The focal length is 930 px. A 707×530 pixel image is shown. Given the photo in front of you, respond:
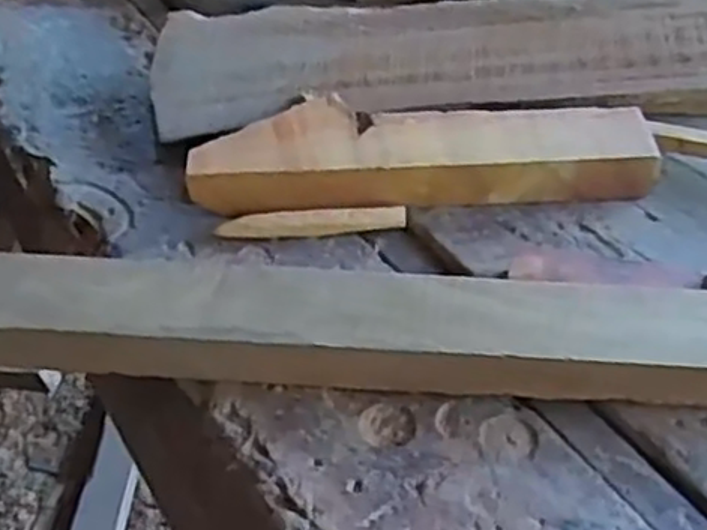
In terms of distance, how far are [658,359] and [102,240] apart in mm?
409

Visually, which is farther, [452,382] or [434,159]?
[434,159]

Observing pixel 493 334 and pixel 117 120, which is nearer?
pixel 493 334

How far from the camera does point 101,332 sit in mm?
592

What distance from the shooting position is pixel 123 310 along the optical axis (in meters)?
0.60

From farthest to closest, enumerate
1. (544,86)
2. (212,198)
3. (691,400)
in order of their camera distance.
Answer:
(544,86) → (212,198) → (691,400)

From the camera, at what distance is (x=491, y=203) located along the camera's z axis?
28.36 inches

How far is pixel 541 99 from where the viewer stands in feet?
2.53

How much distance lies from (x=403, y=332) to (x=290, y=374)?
0.243 ft

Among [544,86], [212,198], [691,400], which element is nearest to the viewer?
[691,400]

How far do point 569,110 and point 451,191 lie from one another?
13.3cm

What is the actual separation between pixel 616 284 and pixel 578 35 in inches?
11.53

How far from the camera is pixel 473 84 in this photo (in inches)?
30.87

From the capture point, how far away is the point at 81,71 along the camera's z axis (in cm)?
89.7

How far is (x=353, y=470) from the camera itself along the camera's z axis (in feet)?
1.80

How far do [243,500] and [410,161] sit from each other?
0.935ft

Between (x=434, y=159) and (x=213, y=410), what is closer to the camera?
(x=213, y=410)

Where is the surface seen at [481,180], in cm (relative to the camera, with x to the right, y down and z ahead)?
(9.9, -6.5, 70.9)

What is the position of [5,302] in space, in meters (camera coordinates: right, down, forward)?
(-0.223, 0.023, 0.612)

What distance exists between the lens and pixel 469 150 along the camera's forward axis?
27.93 inches

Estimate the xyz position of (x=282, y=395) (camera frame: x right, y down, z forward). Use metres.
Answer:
(-0.043, 0.081, 0.592)

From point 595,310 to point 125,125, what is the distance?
453mm

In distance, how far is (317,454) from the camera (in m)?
0.56
